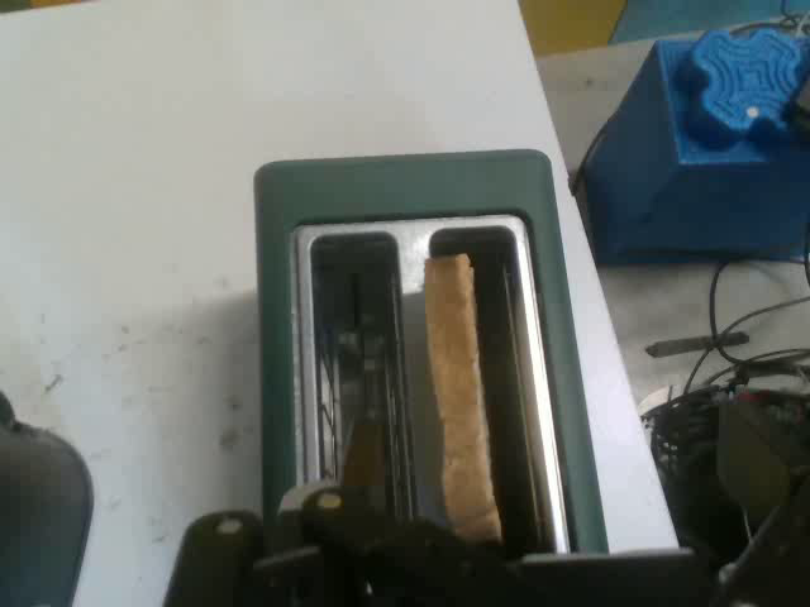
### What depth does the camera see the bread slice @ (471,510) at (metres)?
0.248 metres

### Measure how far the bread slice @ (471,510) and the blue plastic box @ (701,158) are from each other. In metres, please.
0.662 metres

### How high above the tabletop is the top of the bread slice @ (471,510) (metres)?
0.211 metres

